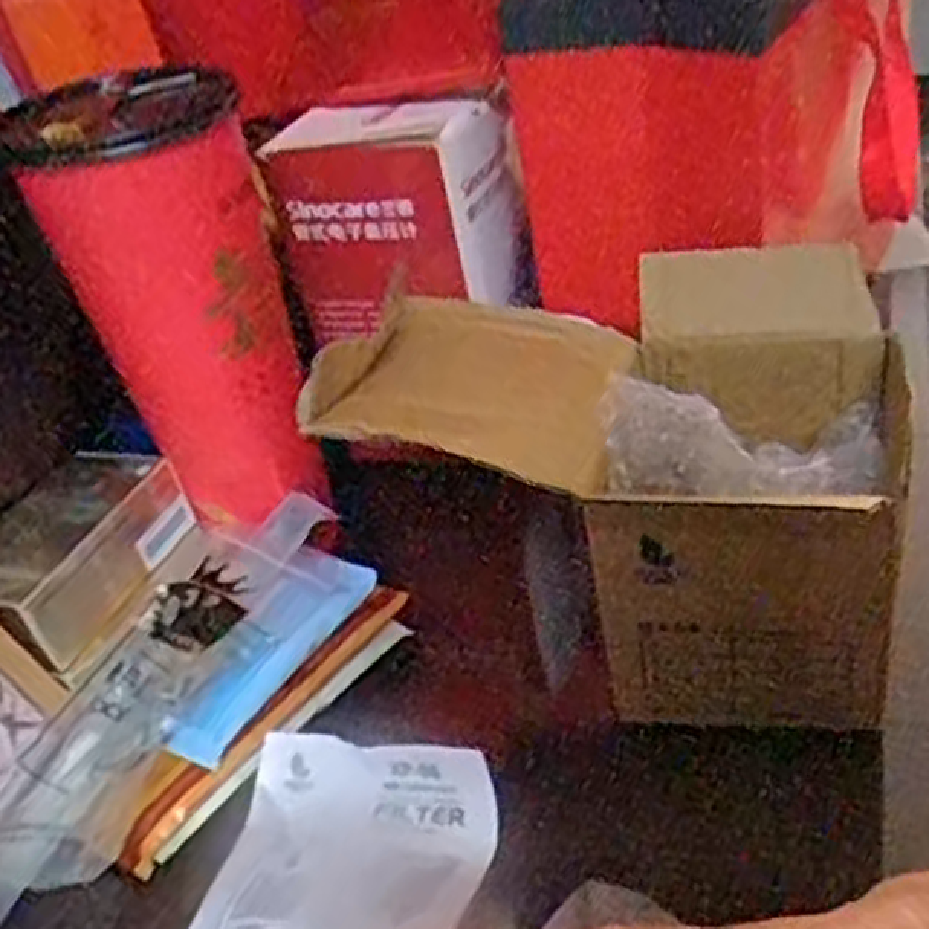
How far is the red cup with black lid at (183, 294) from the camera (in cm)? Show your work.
Endpoints: (110, 74), (241, 522)
True size ≈ 21.2 cm
Size in the image = √((241 − 110)² + (522 − 74)²) = 467 px
Focal length ≈ 1080 px
Distance from the camera = focal length × true size ÷ size in the image = 1080 × 21.2 ÷ 467 = 49.0 cm
